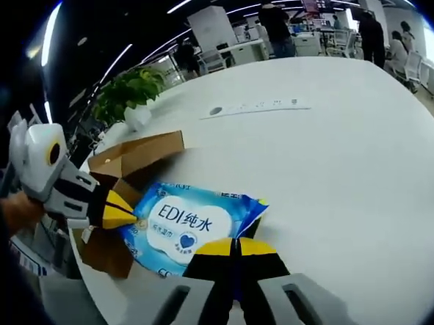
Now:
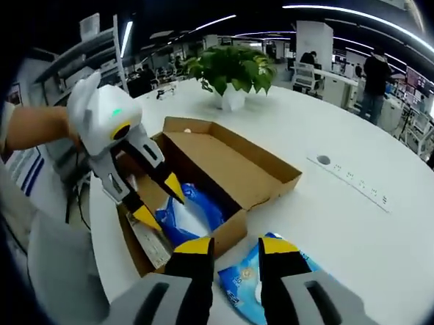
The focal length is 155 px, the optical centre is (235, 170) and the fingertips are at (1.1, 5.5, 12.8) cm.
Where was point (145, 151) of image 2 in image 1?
[79, 180]
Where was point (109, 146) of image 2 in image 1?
[51, 179]
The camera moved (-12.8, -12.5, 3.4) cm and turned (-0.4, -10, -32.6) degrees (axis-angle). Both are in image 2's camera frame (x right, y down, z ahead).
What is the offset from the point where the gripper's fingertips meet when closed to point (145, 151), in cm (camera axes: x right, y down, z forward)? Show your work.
Same point in image 1: (79, 180)
Lens distortion: too large to triangulate
Estimated depth ≈ 18.0 cm
Right of the camera ≈ -11.9 cm
Down from the camera ≈ -2.5 cm
From the fingertips = (right, down, depth) - fingertips = (-11.9, -2.5, 18.0) - (1.1, 5.5, 12.8) = (-13.0, -8.0, 5.2) cm
Between the fingers? no
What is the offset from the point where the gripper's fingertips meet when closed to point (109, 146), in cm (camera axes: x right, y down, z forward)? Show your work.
Same point in image 1: (51, 179)
Lens distortion: too large to triangulate
Estimated depth ≈ 13.5 cm
Right of the camera ≈ -14.6 cm
Down from the camera ≈ -2.8 cm
From the fingertips = (right, down, depth) - fingertips = (-14.6, -2.8, 13.5) - (1.1, 5.5, 12.8) = (-15.7, -8.3, 0.7) cm
Between the fingers? no
